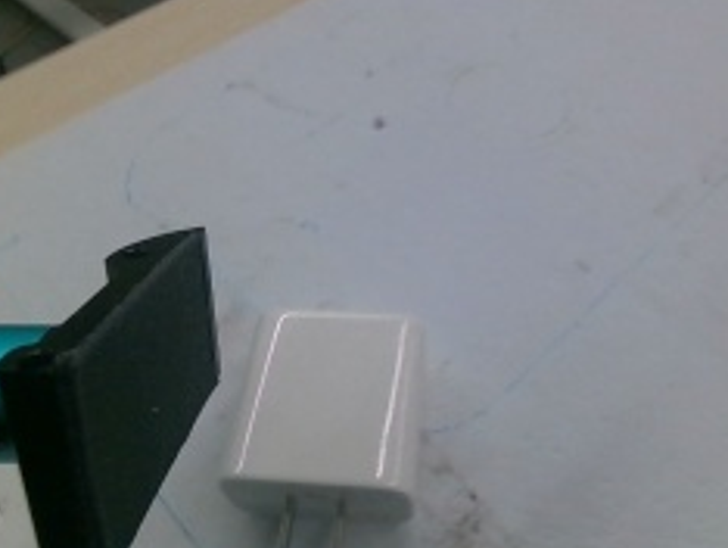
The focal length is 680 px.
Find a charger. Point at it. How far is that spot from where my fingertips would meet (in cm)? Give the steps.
Where the fingertips would meet: at (474, 303), depth ≈ 11.4 cm
Charger: at (325, 415), depth ≈ 16.5 cm
Ahead = object depth - fingertip depth = 16.5 - 11.4 = 5.1 cm
Right of the fingertips ≈ -3.2 cm
Down from the fingertips ≈ 3.1 cm
Straight-line distance = √(ahead² + right² + down²) = √(5.1² + (-3.2)² + 3.1²) = 6.8 cm
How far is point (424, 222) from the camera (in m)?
0.242
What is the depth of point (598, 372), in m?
0.204
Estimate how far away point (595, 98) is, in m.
0.281
